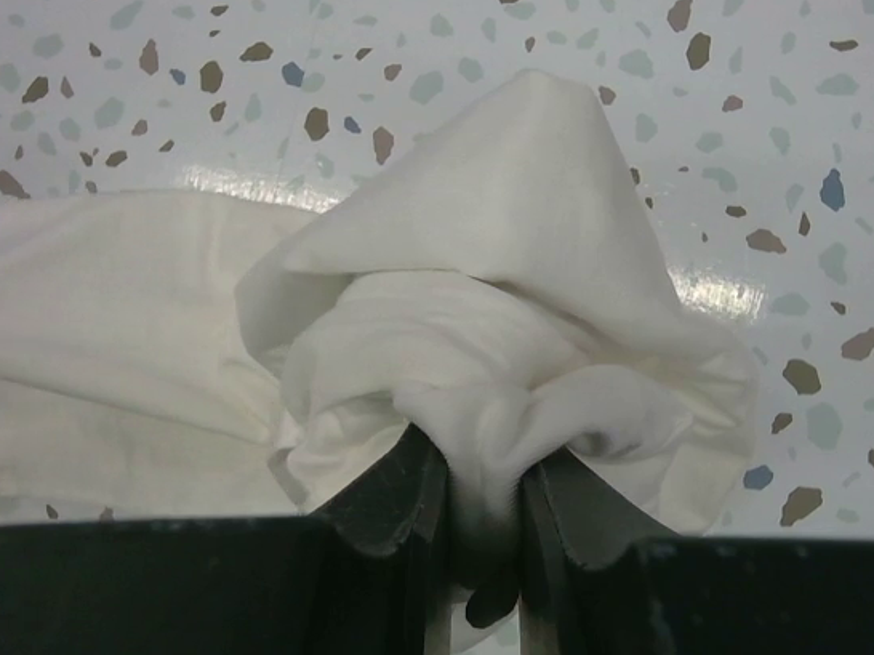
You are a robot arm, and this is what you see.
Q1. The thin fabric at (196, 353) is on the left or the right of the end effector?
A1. left

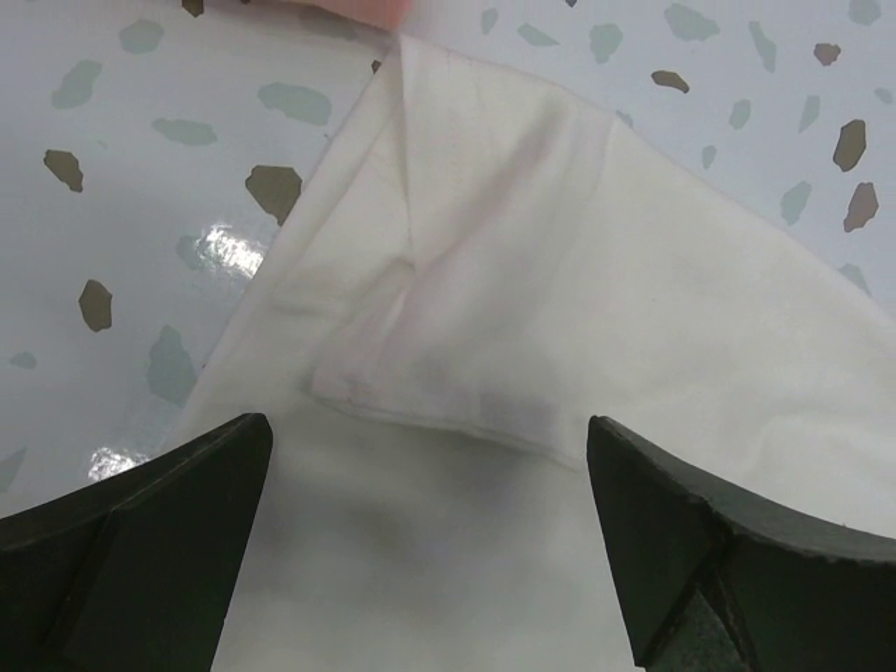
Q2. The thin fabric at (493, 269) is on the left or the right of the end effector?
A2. right

